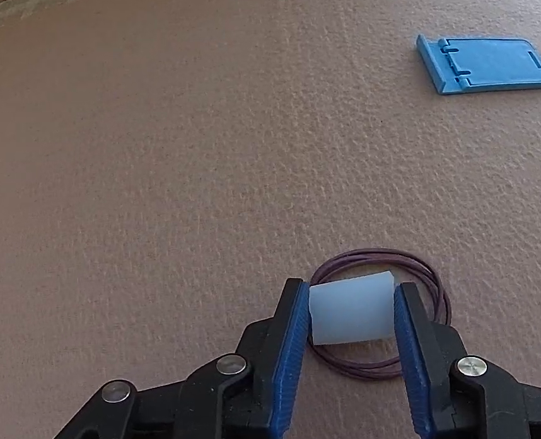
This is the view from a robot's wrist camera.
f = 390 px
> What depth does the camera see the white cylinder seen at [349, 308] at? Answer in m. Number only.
0.12
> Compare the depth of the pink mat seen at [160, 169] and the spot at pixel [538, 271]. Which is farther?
pink mat seen at [160, 169]
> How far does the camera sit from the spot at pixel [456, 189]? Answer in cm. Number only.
15
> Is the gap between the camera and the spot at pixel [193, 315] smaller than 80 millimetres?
nope
